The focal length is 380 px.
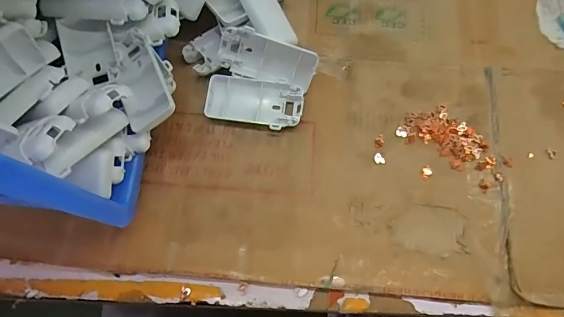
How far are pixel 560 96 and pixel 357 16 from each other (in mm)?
224

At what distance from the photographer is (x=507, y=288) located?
1.106ft

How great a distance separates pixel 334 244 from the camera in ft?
1.145

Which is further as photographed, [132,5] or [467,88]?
[467,88]

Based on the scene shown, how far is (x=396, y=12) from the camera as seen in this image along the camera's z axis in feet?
1.395

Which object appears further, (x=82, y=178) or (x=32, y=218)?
(x=32, y=218)

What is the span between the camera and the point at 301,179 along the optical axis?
36.6cm

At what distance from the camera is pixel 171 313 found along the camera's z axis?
444 mm

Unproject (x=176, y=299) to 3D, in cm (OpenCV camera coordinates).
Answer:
(-9.4, 12.6, 34.1)

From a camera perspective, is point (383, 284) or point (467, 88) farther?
point (467, 88)

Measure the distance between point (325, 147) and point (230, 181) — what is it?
0.327ft

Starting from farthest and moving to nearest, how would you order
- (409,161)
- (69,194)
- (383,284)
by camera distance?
(409,161) > (383,284) > (69,194)

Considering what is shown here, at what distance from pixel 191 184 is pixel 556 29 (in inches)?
16.66

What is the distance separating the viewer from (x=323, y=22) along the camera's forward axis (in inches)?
16.59

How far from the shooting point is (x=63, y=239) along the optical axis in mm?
351

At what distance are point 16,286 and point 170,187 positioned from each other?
0.518ft

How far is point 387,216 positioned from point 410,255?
0.132 ft

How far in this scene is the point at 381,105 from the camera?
39.2cm

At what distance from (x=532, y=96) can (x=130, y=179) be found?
406mm

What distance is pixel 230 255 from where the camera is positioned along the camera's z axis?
0.347 meters

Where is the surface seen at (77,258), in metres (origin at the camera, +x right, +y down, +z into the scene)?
(-0.186, 0.091, 0.347)

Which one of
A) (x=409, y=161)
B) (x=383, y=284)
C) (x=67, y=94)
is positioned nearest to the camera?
(x=67, y=94)

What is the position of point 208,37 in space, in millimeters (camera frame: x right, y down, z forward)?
(-78, -129, 405)
